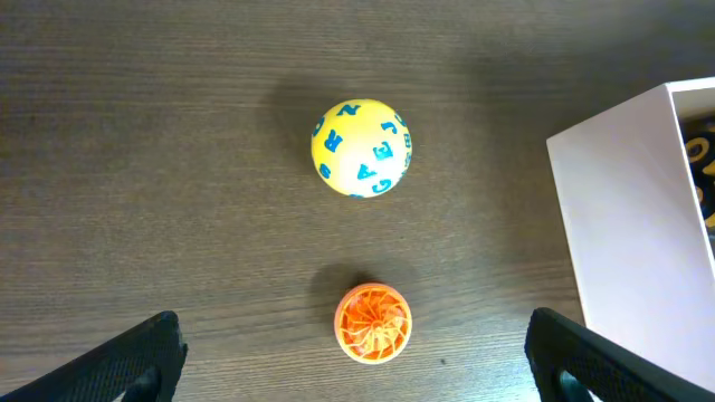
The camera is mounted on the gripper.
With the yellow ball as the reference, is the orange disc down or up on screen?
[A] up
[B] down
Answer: [B] down
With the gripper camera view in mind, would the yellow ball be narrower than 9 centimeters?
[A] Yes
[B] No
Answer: [A] Yes
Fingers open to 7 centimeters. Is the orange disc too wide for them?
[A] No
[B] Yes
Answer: [A] No
